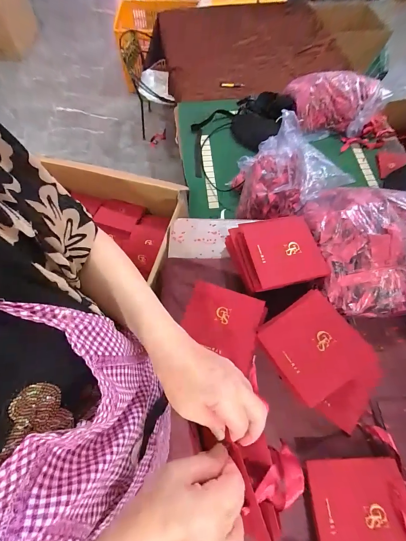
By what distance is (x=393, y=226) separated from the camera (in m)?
0.506

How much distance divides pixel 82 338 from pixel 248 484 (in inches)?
9.27

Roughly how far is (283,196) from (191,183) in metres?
0.486

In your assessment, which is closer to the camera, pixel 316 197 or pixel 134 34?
pixel 316 197

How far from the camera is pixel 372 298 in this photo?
50.5cm

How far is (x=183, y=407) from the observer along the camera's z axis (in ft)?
0.835

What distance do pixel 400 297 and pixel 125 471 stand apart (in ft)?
1.777

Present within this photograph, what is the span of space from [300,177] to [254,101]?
30.47 inches

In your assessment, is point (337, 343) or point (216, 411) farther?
point (337, 343)

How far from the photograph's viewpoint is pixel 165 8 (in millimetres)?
1924

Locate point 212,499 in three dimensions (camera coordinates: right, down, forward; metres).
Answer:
(0.008, 0.198, 0.228)

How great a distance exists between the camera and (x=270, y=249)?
54.4 centimetres

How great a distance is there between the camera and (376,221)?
0.510 m

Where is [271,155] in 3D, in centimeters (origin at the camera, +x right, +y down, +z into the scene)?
(19.9, -33.3, 76.3)

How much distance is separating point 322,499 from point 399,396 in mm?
234

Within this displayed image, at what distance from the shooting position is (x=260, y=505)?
0.275m

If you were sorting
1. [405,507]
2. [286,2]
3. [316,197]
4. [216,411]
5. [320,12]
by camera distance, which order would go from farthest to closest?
1. [286,2]
2. [320,12]
3. [316,197]
4. [405,507]
5. [216,411]

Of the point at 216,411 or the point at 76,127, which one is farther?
the point at 76,127

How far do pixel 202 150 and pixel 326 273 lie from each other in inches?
32.71

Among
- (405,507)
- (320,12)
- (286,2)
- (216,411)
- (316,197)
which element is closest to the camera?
(216,411)

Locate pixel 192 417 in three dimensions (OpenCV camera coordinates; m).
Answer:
(-0.010, 0.145, 0.259)

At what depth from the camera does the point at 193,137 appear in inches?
44.76

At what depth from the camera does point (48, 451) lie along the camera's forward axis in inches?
7.60
